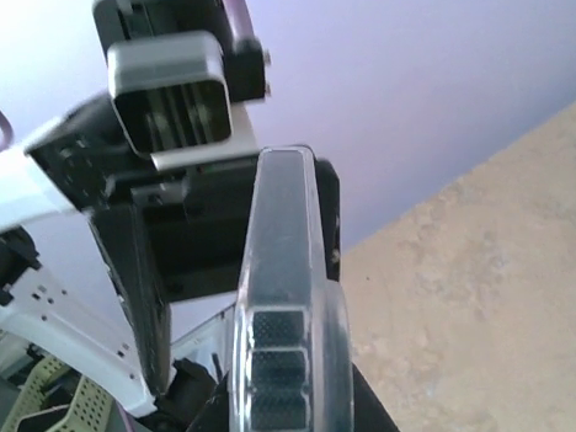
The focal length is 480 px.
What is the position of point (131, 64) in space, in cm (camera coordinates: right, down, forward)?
(-5.6, -5.4, 17.4)

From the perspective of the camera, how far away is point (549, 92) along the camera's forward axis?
74.9 cm

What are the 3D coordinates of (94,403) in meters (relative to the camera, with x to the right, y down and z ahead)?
(-0.333, 0.321, 0.822)

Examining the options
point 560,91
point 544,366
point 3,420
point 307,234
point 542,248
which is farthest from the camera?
point 3,420

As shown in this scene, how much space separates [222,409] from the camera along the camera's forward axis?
7.0cm

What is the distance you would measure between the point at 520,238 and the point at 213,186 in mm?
484

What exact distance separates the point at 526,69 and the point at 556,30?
0.219ft

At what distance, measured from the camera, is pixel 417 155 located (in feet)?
2.57

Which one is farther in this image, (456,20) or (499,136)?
(499,136)

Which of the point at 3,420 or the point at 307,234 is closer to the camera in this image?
the point at 307,234

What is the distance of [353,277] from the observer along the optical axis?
72.7 centimetres

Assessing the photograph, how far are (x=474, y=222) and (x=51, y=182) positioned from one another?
1.732 feet

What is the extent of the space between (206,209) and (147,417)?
395 mm

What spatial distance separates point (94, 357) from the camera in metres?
0.49

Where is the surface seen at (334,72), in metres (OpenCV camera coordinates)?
(0.068, -0.213, 0.714)

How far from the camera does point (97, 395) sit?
2.739ft

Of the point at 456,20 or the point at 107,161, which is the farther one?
the point at 456,20

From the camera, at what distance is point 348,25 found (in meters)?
0.69

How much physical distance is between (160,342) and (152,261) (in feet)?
0.12

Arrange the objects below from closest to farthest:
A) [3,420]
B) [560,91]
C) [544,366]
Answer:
1. [544,366]
2. [560,91]
3. [3,420]

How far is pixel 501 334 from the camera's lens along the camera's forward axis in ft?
1.64

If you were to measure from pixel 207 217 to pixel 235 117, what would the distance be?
0.05 meters

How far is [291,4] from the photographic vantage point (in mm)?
667
